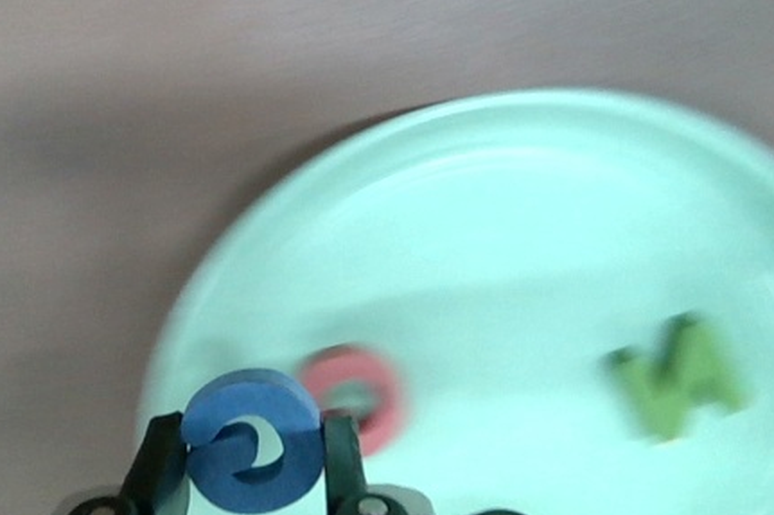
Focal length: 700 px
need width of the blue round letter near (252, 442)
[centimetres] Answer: about 2.9 cm
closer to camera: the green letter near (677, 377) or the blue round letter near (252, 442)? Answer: the blue round letter
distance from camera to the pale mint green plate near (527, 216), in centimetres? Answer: about 19.2 cm
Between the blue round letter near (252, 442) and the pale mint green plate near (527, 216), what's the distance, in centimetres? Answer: about 9.8 cm
